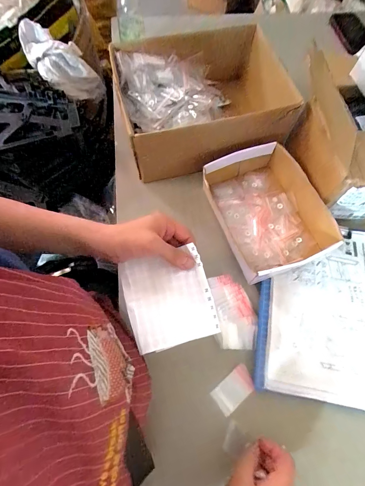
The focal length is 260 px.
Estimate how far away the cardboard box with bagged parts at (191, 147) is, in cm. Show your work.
Endpoints: (121, 116), (292, 81)
Real span: about 35.1 cm
Span in the image = sqrt((292 - 121)^2 + (116 - 81)^2) = 175 px
Depth = focal length * real span / span in the image = 260 * 35.1 / 175 = 52.1 cm
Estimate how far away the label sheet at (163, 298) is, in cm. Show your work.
Endpoints: (146, 257), (172, 347)
Real span: about 12.2 cm
Span in the image = sqrt((172 - 146)^2 + (347 - 257)^2) = 94 px
Depth = focal length * real span / span in the image = 260 * 12.2 / 94 = 33.7 cm
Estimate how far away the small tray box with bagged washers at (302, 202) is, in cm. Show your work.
Endpoints: (241, 150), (297, 266)
Real span: about 23.4 cm
Span in the image = sqrt((297 - 241)^2 + (266 - 150)^2) = 129 px
Depth = focal length * real span / span in the image = 260 * 23.4 / 129 = 47.2 cm
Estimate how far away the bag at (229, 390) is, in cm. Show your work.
Endpoints: (249, 374), (218, 406)
Real span: about 7.0 cm
Span in the image = sqrt((249 - 218)^2 + (406 - 374)^2) = 45 px
Depth = focal length * real span / span in the image = 260 * 7.0 / 45 = 40.4 cm
